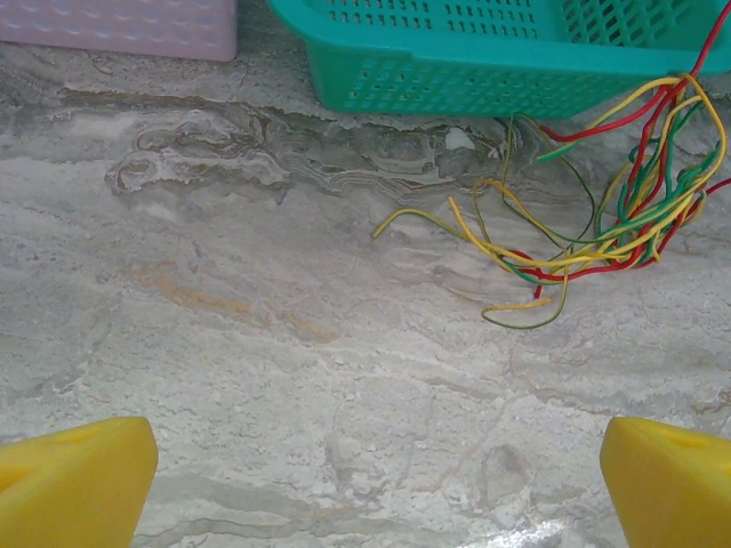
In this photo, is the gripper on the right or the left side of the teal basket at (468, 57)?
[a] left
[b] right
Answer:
[a]
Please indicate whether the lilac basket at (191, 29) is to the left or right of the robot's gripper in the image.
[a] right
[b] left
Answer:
[b]
